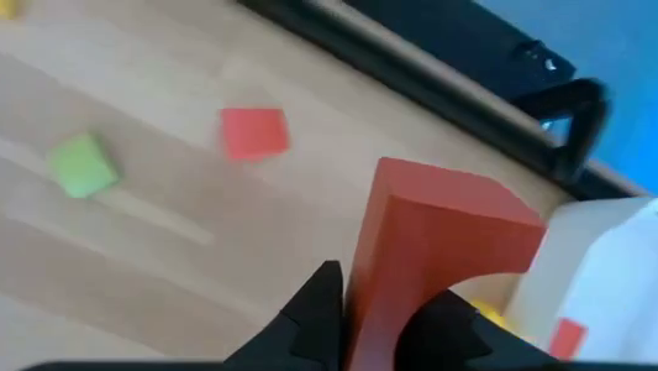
If a plate must go to the left of both the red arch block located at (449, 230) and the green block located at (84, 172) in the image, which one must it go beside, the green block located at (84, 172) or the red arch block located at (449, 230)?
the green block
If the arm reached for the image centre instead of the green block located at (84, 172), which way would it be off from the green block located at (84, 172), right or left?
right
If the camera may only move in a straight line, which of the green block located at (84, 172) or the red arch block located at (449, 230) is the longer trip to bump?
the green block
To get the red arch block located at (449, 230) out of the picture by the longest sideways route, do I slide it left or right?
left
Working up from the photo's lower edge, would the green block located at (84, 172) be met sooner than the red arch block located at (449, 230)?
no
